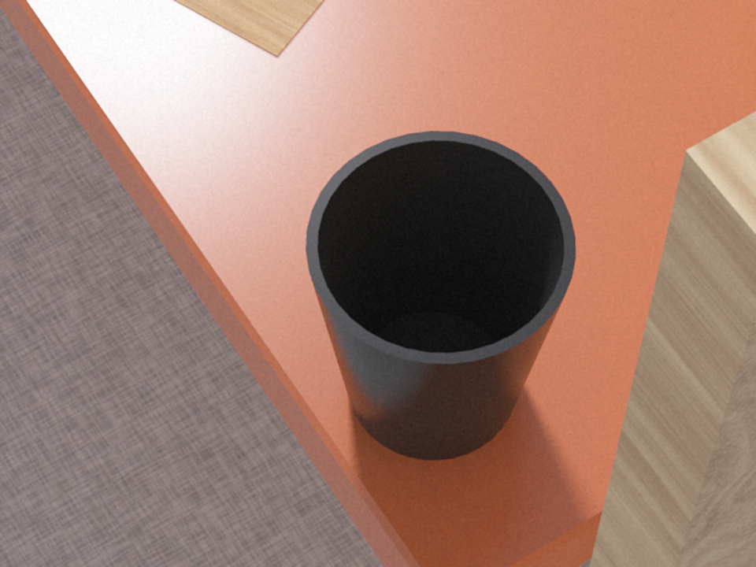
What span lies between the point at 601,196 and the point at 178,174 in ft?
0.416

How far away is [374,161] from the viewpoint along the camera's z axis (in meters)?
0.590

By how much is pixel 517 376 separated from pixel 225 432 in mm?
797

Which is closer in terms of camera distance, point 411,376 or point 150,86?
point 411,376

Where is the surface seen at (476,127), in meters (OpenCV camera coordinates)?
(0.030, -0.047, 0.686)

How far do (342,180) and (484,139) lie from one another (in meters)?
0.039

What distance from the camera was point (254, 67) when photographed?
2.286 ft

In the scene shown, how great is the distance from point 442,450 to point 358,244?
62 millimetres

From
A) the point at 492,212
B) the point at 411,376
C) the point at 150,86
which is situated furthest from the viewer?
the point at 150,86

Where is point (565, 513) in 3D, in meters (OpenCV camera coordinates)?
(0.052, 0.063, 0.624)

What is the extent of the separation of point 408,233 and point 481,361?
70 mm

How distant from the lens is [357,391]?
60.7cm

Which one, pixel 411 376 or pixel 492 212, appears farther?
pixel 492 212

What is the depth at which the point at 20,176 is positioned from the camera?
146.4 cm

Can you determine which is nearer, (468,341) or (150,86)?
(468,341)

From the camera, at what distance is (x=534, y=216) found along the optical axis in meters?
0.594

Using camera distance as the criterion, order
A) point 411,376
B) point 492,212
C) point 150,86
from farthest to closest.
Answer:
1. point 150,86
2. point 492,212
3. point 411,376

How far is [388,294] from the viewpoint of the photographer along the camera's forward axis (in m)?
0.637

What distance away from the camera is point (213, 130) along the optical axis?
0.685 m

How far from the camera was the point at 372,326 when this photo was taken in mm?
642

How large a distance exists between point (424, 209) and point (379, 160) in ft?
0.094

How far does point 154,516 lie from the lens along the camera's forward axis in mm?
1347

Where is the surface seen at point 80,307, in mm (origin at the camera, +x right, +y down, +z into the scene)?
(-186, 15, 1416)
